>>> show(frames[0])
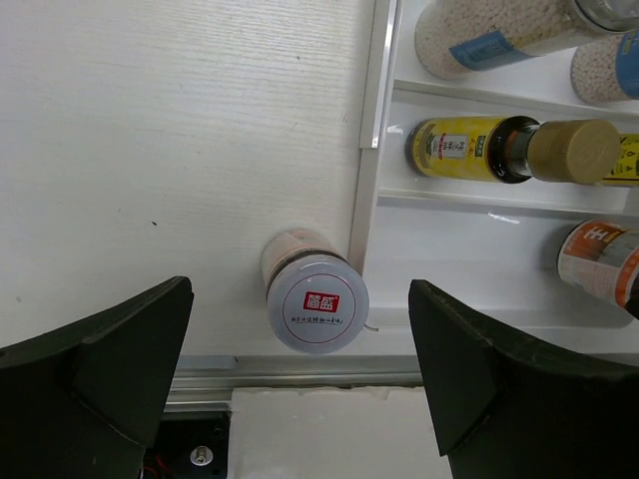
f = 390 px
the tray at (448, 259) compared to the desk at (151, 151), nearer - the desk
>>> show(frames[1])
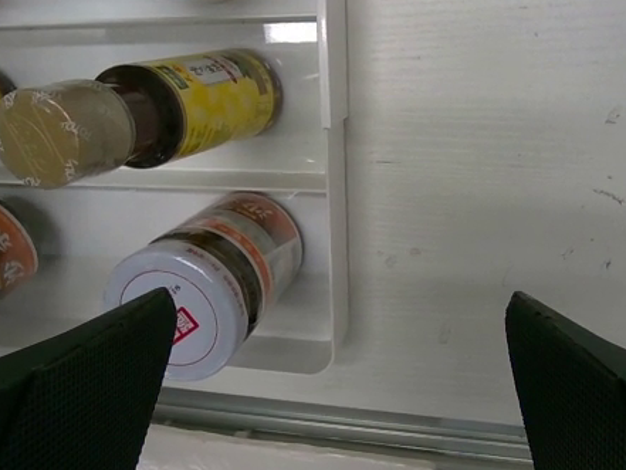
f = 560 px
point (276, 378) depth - 355 mm
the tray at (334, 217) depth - 282 mm
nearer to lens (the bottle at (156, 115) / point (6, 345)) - the bottle at (156, 115)
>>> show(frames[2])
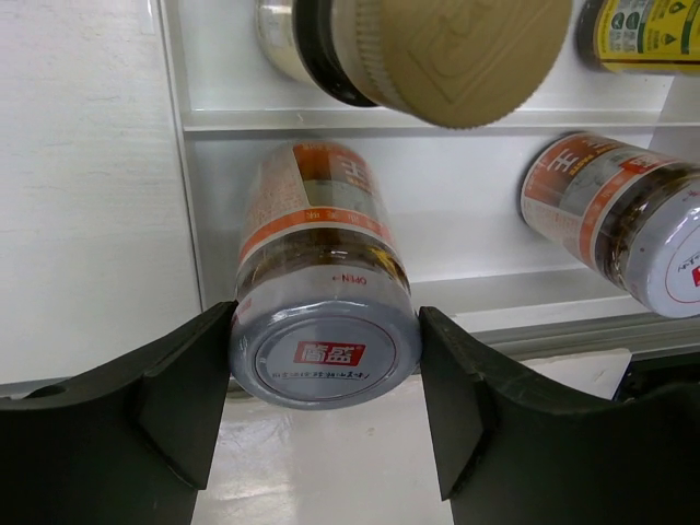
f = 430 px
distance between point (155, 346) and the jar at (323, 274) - 48 mm
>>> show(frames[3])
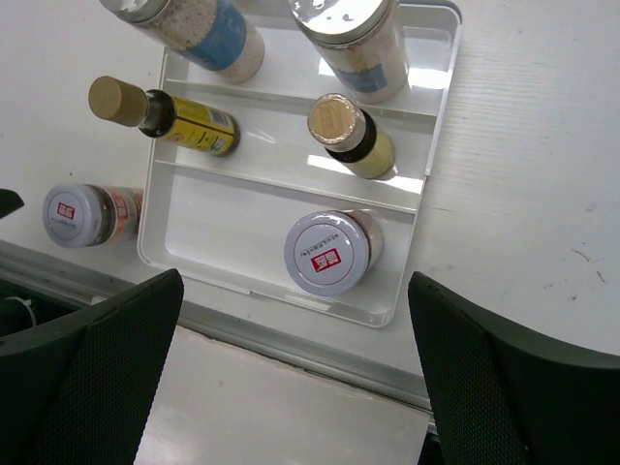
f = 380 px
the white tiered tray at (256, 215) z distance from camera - 389 mm
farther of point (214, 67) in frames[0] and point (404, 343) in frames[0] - point (404, 343) in frames[0]
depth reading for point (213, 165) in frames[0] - 293 mm
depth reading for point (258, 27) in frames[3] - 371 mm
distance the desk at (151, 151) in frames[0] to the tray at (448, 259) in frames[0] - 256 mm
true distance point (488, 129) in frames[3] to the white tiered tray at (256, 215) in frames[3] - 229 mm
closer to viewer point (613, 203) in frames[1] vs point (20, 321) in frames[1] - point (613, 203) in frames[1]
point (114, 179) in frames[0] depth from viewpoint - 283 mm
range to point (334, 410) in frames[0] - 355 mm
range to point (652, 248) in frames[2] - 167 mm
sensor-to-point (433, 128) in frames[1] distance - 279 mm
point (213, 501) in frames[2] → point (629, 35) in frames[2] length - 376 mm
